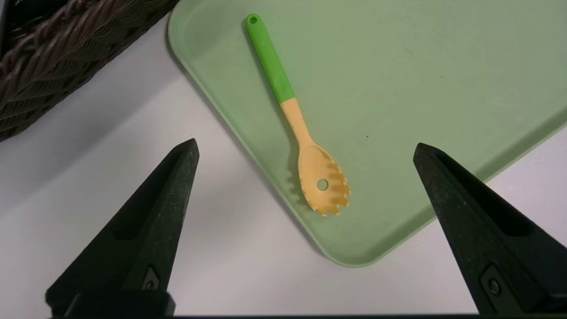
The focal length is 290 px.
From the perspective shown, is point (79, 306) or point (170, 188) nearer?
point (79, 306)

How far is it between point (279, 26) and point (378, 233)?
0.19 metres

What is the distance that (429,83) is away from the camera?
0.24 m

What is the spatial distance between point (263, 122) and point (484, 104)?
0.19 m

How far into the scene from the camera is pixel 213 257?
251mm

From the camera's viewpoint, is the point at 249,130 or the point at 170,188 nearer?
the point at 170,188

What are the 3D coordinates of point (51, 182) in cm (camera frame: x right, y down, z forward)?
(-20.3, 2.0, 25.0)

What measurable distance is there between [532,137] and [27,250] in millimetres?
447

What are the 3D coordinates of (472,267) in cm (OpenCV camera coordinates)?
(5.7, 3.3, 8.7)

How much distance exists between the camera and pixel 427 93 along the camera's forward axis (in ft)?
0.80

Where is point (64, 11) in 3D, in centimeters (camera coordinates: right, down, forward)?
(-11.2, -7.5, 14.7)

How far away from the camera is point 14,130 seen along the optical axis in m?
0.23

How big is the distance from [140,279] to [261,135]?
182 mm

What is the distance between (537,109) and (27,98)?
0.39m

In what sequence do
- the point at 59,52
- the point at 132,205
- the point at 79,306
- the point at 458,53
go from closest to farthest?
the point at 79,306, the point at 132,205, the point at 59,52, the point at 458,53

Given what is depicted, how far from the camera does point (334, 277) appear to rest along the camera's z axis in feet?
0.82

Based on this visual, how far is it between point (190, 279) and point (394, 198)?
190 millimetres

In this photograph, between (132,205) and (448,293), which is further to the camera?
(448,293)

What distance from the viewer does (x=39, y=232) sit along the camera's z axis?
0.25 m

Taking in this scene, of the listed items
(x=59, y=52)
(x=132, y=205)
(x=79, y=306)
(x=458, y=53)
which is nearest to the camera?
(x=79, y=306)

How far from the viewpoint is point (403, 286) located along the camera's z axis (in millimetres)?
250

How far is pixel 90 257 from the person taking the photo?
6.8 cm

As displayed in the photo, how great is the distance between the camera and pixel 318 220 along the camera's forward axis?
24.6 centimetres
